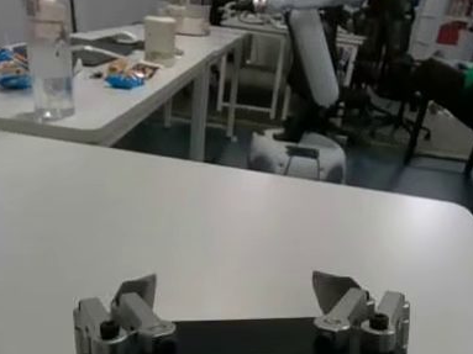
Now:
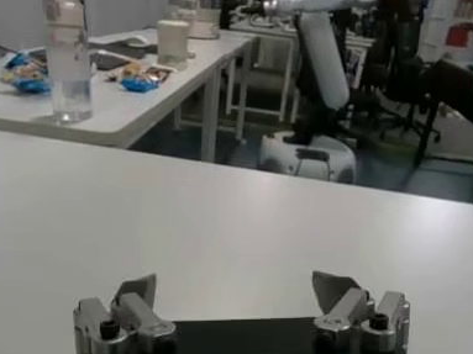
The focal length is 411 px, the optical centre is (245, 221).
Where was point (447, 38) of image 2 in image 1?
[438, 36]
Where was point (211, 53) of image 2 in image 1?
[200, 50]
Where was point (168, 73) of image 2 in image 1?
[155, 70]
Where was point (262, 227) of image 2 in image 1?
[240, 226]
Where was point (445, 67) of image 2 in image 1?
[434, 65]
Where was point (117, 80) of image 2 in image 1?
[103, 77]
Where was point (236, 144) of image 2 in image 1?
[226, 142]
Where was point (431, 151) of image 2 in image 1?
[421, 148]
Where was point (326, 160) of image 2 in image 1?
[316, 158]
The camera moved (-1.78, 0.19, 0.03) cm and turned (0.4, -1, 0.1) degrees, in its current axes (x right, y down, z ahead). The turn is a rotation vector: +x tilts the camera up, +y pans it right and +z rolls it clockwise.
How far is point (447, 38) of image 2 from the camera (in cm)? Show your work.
In image 1: (438, 36)
Lens distortion: small
Without the rotation = (438, 36) rotated by (-0.4, 1, -0.1) degrees = (446, 38)
Parallax in x = 446 − 447 = -1 px, too small to triangulate
Depth ≈ 445.7 cm
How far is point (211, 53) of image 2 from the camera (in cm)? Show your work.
In image 1: (200, 50)
Lens distortion: small
Without the rotation = (200, 50) rotated by (-0.4, 1, -0.1) degrees = (207, 54)
Parallax in x = 207 − 211 = -4 px, too small to triangulate
Depth ≈ 170.4 cm
